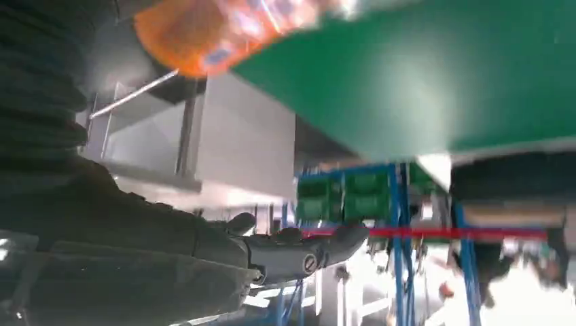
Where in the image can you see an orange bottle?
(231, 30)

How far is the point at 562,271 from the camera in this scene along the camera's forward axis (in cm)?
334.8
